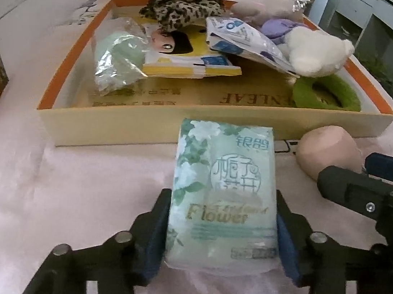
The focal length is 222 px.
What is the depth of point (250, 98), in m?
0.185
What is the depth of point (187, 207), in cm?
9.0
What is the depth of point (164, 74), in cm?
15.6
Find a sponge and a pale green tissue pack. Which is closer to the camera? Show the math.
Sponge: at (327, 151), depth ≈ 12.4 cm
Pale green tissue pack: at (225, 182), depth ≈ 9.9 cm
Comparison: 9.9 < 12.4
Closer: pale green tissue pack
